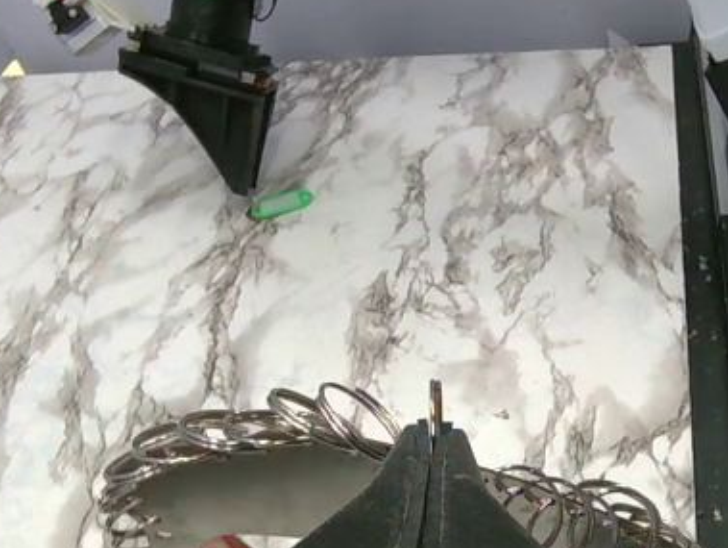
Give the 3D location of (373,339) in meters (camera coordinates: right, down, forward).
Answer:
(0.007, 0.044, 0.502)

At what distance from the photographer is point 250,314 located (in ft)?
1.787

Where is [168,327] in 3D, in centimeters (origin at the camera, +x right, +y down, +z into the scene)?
(-13.7, 3.9, 55.3)

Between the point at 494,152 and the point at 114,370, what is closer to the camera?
the point at 114,370

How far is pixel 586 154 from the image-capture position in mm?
591

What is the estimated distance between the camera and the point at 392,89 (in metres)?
0.720

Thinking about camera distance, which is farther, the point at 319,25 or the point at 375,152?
the point at 319,25

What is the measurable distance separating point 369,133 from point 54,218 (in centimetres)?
27.6

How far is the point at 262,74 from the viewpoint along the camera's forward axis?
583mm

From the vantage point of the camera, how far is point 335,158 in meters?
0.657

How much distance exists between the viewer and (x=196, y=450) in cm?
16.1

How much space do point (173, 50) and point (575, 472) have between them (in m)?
0.391

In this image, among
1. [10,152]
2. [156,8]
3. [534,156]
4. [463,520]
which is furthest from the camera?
[156,8]

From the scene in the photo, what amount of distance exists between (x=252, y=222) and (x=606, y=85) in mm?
324

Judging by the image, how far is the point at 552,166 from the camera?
59.0cm

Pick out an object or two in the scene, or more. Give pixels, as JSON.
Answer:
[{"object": "keyring", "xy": [310, 431]}]

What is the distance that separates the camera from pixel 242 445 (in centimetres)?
15.8

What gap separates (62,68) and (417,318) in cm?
62.8
